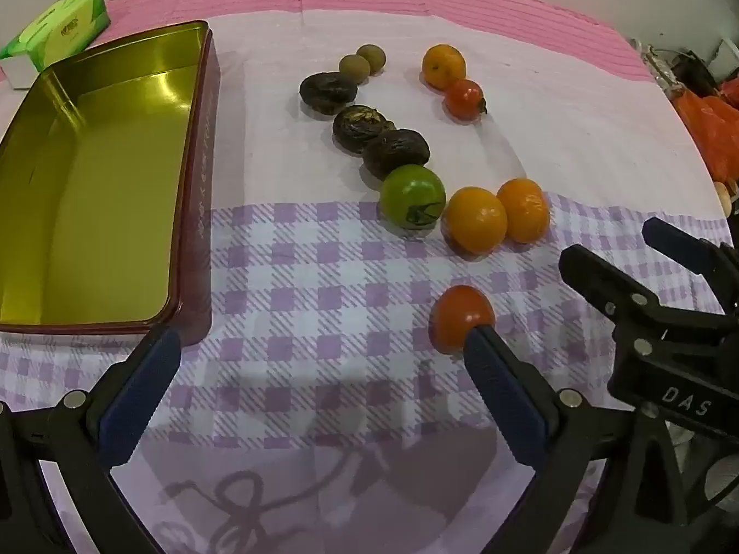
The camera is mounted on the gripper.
Q1. The green tissue pack at (63,30) is the destination. Which way should the green tomato at (413,194) be pushed: left or right?
A1. Left.

Q2. which way does the green tissue pack at (63,30) need to move to get to the red tomato at (465,102)? left or right?
A2. Right.

Q3. So the gripper opens to 77 millimetres. Is the green tomato at (413,194) narrow enough for it?
A3. Yes.

Q4. Does the green tomato at (413,194) need to move down or up in the image so that it reaches the green tissue pack at (63,30)?
A4. Up.

Q5. Image-space vertical direction of the green tomato at (413,194) relative to the red tomato at (465,102): up or down?
A5. Down.

